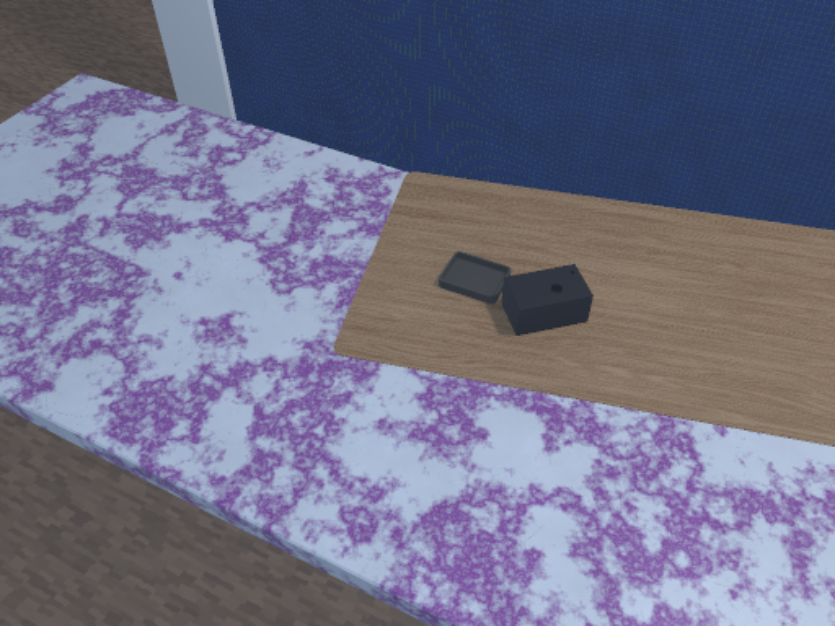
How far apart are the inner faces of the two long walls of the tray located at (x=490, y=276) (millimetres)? 51
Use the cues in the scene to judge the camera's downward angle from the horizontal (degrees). 46
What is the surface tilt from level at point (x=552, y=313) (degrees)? 90
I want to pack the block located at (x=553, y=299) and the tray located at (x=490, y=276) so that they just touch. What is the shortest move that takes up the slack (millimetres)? 6
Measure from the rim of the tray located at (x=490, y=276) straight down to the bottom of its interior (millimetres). 9
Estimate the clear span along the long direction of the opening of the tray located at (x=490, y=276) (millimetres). 66
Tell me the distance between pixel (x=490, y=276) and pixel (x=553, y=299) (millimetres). 105
